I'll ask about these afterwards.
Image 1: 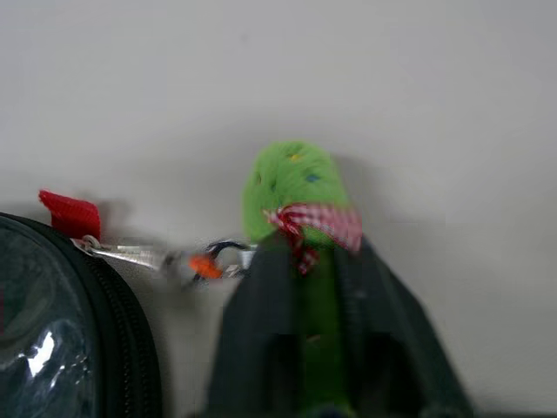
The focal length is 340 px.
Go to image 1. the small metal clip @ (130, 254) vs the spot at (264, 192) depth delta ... 2 centimeters
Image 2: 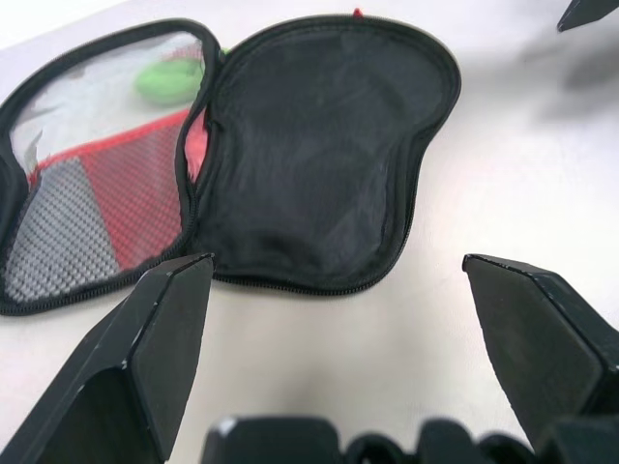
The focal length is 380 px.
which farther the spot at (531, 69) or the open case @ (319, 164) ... The spot at (531, 69)
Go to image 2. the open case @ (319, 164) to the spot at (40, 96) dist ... 25 centimeters
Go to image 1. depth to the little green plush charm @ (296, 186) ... 9 centimeters
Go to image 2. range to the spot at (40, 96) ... 31 centimeters
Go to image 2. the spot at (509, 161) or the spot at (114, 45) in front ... The spot at (509, 161)
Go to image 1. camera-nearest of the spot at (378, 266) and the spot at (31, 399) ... The spot at (378, 266)
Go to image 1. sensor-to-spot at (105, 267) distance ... 11 centimeters
